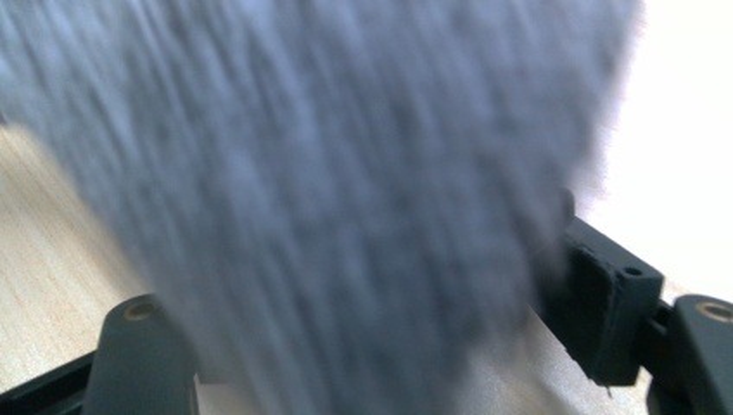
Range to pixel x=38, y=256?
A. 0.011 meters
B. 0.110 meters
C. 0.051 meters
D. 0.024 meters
B. 0.110 meters
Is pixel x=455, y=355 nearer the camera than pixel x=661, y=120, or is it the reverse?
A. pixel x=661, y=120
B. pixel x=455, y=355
B. pixel x=455, y=355
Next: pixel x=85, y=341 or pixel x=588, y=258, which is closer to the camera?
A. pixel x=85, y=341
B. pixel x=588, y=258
B. pixel x=588, y=258
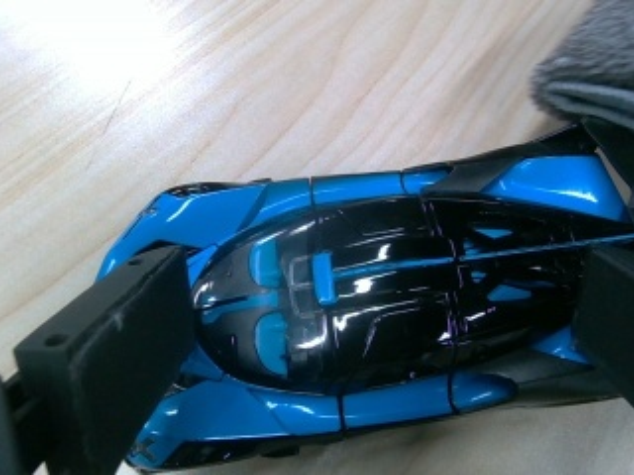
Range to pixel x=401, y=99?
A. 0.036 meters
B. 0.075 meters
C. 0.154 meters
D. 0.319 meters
C. 0.154 meters
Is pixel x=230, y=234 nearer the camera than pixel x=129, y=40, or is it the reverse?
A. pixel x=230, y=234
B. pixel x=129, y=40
A. pixel x=230, y=234
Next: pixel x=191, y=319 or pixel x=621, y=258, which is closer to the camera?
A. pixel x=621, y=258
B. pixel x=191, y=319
A. pixel x=621, y=258
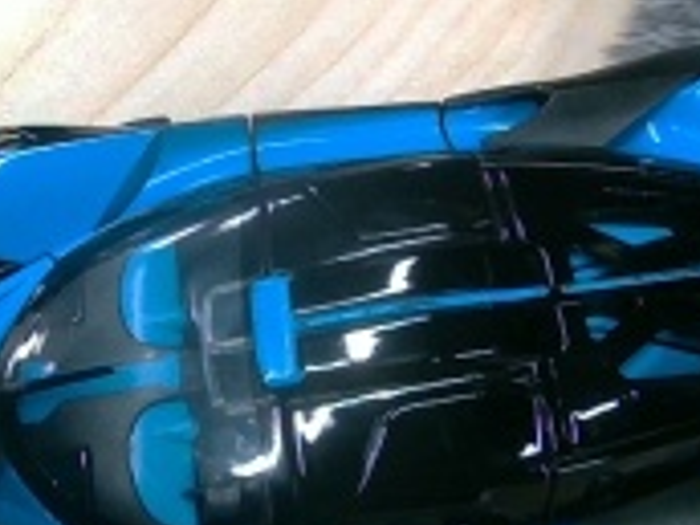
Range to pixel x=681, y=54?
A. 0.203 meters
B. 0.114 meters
B. 0.114 meters
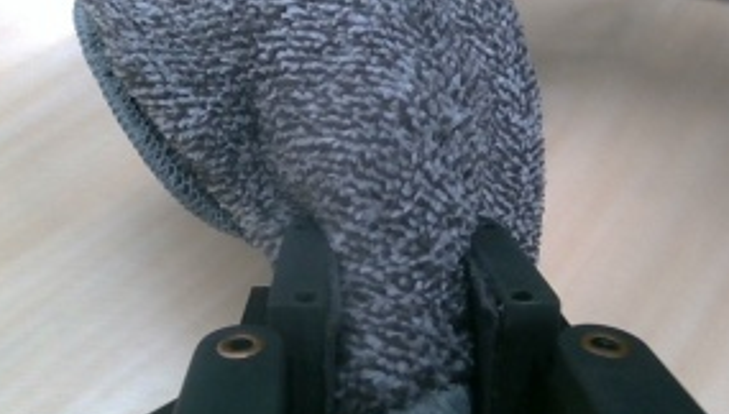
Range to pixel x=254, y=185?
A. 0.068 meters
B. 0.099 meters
B. 0.099 meters
